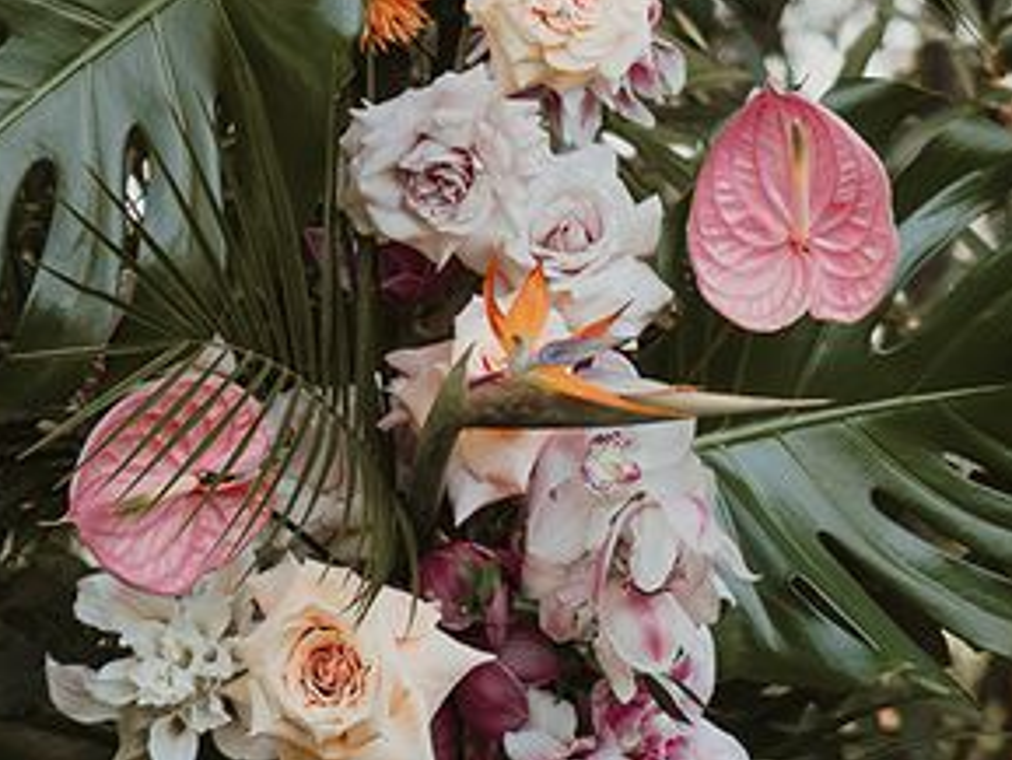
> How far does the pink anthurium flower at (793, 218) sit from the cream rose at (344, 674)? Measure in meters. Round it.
0.30 meters or so.
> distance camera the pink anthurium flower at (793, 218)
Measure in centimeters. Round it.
Approximately 225 centimeters.
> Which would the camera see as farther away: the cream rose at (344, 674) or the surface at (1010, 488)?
Looks like the surface at (1010, 488).
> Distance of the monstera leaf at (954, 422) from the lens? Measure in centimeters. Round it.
Its depth is about 244 centimeters.
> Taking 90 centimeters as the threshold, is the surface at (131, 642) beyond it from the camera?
yep
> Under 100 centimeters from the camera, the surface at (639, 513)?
nope
